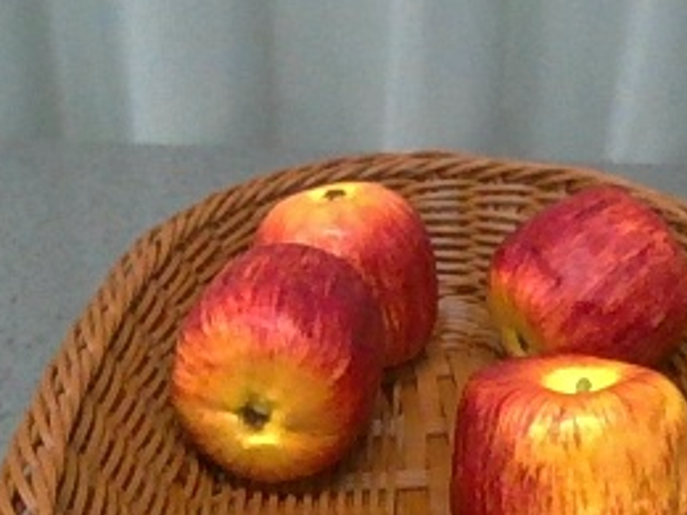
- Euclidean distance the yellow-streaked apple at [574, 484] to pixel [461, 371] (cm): 14.7
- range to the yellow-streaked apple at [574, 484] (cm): 25.6
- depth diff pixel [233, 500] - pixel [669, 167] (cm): -33.1
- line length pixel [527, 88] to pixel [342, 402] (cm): 42.2
